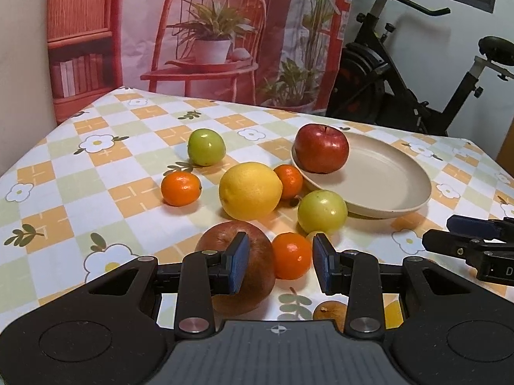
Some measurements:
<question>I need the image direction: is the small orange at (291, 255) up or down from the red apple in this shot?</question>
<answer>down</answer>
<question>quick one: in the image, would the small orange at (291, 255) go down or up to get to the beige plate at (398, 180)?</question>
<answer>up</answer>
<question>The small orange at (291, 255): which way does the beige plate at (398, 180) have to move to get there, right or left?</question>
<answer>left</answer>
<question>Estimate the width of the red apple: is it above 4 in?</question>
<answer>no</answer>
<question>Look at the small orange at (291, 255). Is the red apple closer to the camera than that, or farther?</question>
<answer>farther</answer>
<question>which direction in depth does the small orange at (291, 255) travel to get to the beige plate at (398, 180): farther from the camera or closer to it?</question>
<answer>farther</answer>
